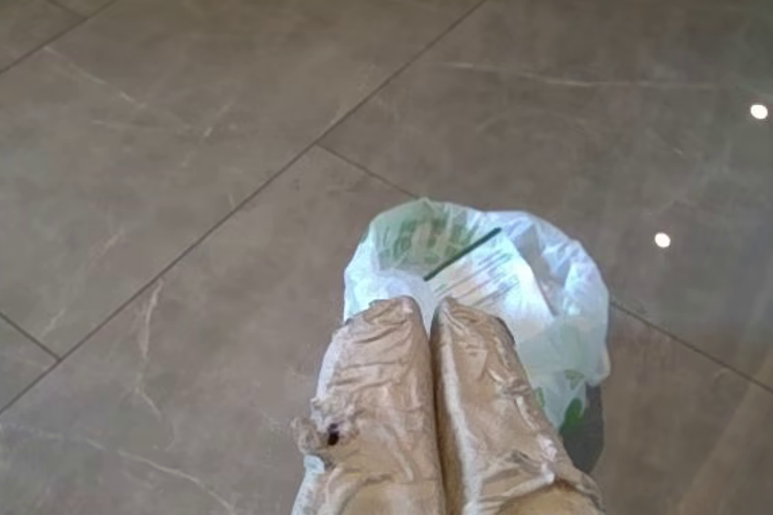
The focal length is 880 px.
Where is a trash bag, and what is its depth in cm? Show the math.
Pixel: (439, 251)
Opposite edges: (367, 229), (606, 352)
Apparent span = √((606 - 367)² + (352 - 229)²) = 269 px
True span ≈ 23.0 cm
Depth = focal length × true span / apparent span = 880 × 23.0 / 269 = 75.2 cm
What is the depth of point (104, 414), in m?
0.85
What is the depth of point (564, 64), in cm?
116.8
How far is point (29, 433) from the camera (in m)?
0.84
